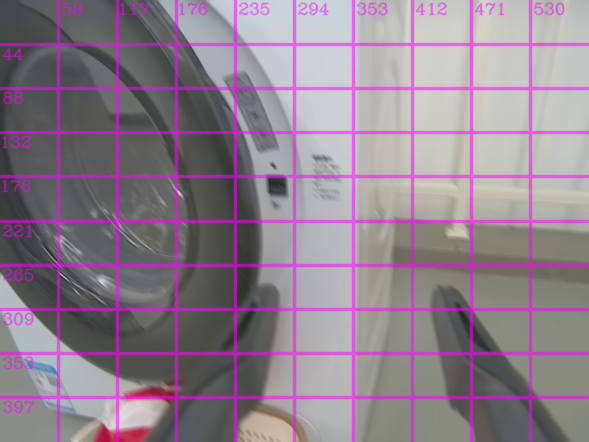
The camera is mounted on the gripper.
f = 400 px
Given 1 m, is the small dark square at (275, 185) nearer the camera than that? Yes.
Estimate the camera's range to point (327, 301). Approx. 0.485 m.
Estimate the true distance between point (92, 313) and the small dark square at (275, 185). Approx. 0.331 m.
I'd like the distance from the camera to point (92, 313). Approx. 0.579 m.
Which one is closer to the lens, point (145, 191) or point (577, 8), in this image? Point (145, 191).
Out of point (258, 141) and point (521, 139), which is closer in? Point (258, 141).
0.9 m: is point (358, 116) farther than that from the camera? No.
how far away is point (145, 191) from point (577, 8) Approx. 1.334 m.
